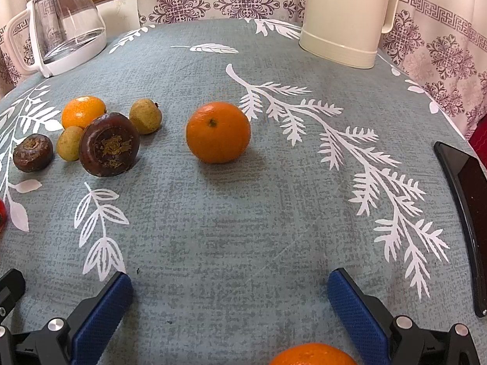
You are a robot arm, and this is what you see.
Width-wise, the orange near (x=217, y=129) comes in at 0.040 metres.
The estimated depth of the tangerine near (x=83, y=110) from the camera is 0.161 metres.
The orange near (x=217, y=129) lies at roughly 0.136 metres from the camera.
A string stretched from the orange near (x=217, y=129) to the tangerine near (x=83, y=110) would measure 0.121 metres.
